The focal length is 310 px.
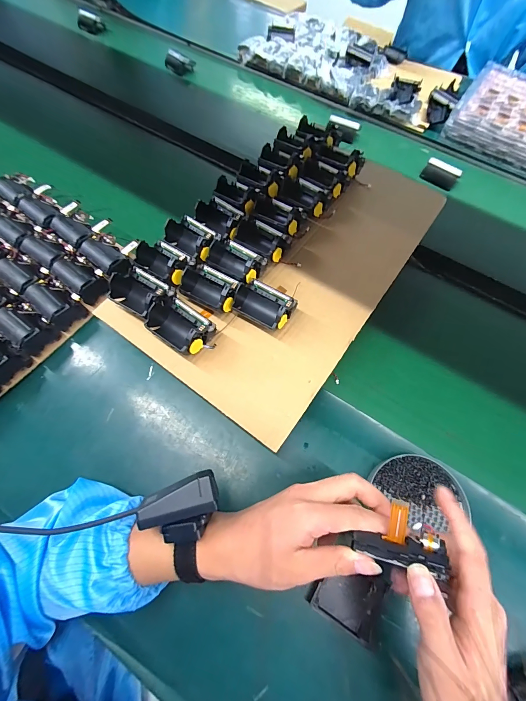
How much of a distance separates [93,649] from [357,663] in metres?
0.324

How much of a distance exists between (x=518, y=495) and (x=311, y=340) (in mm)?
334

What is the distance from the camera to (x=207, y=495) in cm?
27.3

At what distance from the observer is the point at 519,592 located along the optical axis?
0.337 m

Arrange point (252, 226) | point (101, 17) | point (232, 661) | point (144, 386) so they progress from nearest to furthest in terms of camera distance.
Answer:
point (232, 661)
point (144, 386)
point (252, 226)
point (101, 17)

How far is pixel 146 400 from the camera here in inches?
16.23

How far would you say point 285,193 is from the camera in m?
0.490

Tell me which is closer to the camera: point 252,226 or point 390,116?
point 252,226

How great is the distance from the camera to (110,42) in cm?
79.9

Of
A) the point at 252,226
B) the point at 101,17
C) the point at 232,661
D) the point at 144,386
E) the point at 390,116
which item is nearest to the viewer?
the point at 232,661

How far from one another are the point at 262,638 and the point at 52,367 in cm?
41.9

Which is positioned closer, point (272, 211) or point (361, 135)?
point (272, 211)

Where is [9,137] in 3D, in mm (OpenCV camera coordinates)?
(-521, -437, 633)

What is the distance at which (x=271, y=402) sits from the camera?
363 mm

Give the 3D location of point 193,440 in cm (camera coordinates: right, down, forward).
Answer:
(-8.9, 11.5, 39.3)

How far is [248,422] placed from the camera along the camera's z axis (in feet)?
1.154

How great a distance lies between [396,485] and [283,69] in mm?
912

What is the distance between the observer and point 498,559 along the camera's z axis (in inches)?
13.60

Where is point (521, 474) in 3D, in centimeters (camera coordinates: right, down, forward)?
(34.1, 16.3, 40.7)

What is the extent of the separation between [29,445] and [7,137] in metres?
0.652

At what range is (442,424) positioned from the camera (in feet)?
1.446

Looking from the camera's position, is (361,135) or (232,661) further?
(361,135)

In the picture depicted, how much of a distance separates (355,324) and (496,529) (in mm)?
288
